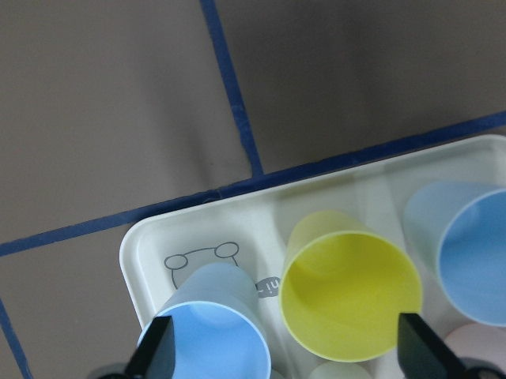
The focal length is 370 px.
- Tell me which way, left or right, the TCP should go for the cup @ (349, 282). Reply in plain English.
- In the photo, the cup @ (349, 282) is found to the right of the gripper.
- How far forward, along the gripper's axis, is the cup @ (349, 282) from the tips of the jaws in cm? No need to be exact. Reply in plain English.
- Counting only the direction the gripper points, the cup @ (349, 282) is ahead of the jaw tips by 9 cm.
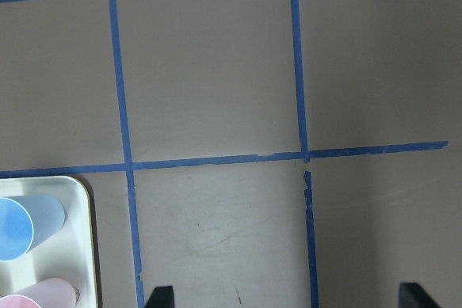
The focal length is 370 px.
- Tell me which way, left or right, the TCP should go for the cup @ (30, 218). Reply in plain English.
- In the photo, the cup @ (30, 218) is found to the left of the gripper.
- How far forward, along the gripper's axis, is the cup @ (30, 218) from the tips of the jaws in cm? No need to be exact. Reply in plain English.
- Counting only the direction the gripper points, the cup @ (30, 218) is ahead of the jaw tips by 26 cm.
